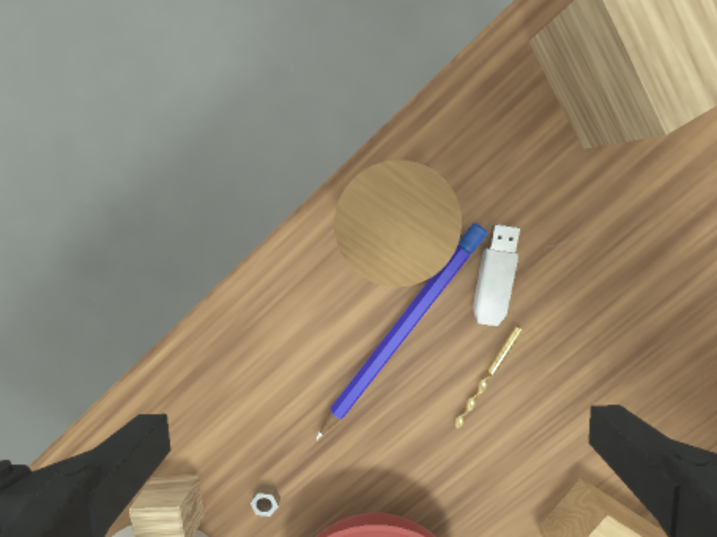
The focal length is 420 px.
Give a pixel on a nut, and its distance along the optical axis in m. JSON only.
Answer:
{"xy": [262, 506], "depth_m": 0.225}

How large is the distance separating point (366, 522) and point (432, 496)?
0.144 feet

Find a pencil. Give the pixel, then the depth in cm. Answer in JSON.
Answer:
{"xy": [404, 326], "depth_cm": 19.9}

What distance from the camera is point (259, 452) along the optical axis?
8.77 inches

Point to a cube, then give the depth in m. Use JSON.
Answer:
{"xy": [167, 514], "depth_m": 0.202}

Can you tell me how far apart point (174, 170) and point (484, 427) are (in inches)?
40.26

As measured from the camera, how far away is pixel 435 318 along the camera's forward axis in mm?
206

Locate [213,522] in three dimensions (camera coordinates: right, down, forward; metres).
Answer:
(-0.079, 0.138, 0.232)

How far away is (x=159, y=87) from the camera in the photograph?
0.995 m

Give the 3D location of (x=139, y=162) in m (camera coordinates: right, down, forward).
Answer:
(-0.542, -0.263, 1.032)

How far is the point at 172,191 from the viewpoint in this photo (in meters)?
1.044

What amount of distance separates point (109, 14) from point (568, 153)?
1.165 meters

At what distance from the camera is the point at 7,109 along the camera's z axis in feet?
3.324

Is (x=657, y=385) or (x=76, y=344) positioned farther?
(x=76, y=344)

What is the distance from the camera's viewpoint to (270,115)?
1.003m

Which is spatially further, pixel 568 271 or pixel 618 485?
pixel 618 485

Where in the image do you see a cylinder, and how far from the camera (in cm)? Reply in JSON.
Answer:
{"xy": [397, 222], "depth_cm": 14.4}

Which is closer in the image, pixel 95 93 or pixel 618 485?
pixel 618 485

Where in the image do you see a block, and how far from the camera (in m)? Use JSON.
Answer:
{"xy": [656, 44], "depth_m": 0.131}

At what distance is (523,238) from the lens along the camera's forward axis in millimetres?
198

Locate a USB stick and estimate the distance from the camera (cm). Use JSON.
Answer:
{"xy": [497, 276], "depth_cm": 19.4}

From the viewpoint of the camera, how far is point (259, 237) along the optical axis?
1062 millimetres

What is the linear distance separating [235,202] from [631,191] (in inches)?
38.07
